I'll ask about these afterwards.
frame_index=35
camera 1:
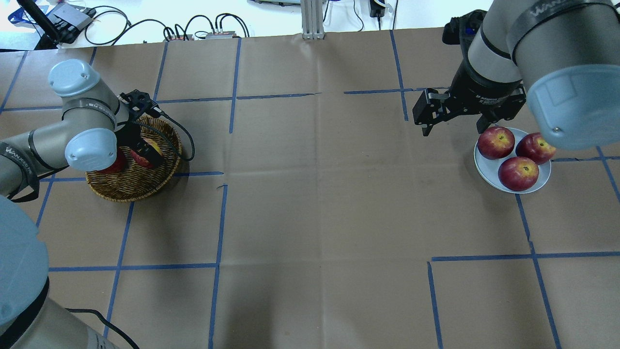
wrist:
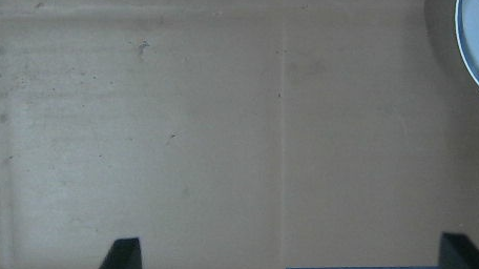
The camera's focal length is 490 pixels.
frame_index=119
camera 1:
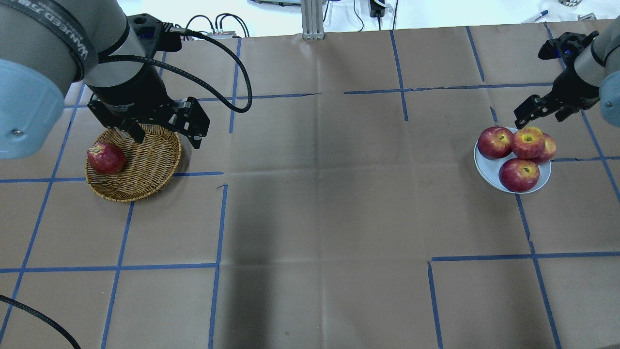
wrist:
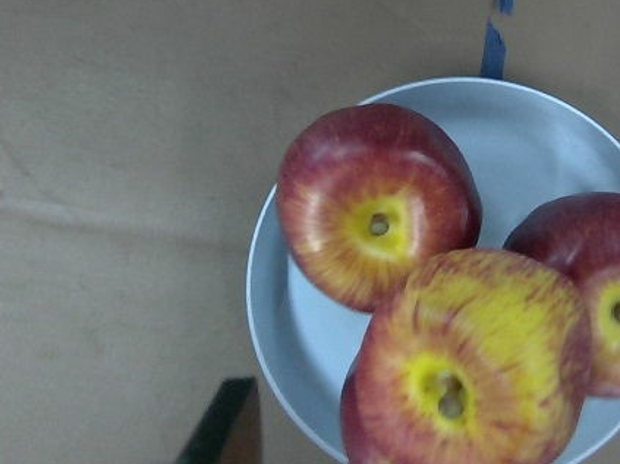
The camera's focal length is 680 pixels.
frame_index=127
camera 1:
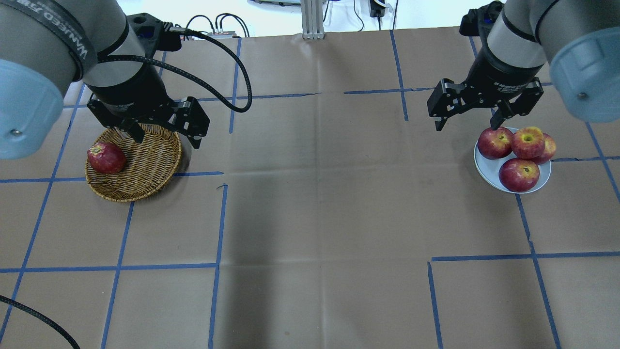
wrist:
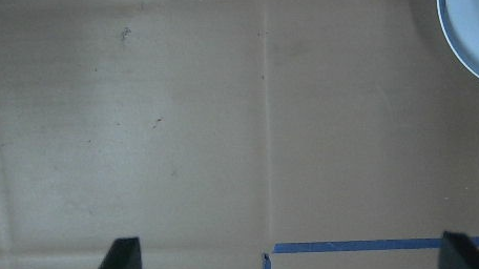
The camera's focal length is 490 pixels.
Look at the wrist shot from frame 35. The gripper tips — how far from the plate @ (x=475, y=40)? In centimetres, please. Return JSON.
{"estimate_cm": 32.2}

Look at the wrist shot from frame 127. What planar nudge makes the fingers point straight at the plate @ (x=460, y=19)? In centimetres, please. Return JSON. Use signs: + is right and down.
{"right_cm": 16.2, "down_cm": -7.6}

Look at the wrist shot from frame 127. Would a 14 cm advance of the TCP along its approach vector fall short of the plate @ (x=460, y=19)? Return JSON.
{"estimate": true}

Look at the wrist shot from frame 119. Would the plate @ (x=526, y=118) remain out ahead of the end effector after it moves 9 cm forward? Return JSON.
{"estimate": true}

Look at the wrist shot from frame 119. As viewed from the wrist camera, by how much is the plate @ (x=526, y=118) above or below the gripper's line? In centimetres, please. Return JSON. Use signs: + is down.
{"down_cm": -5.6}

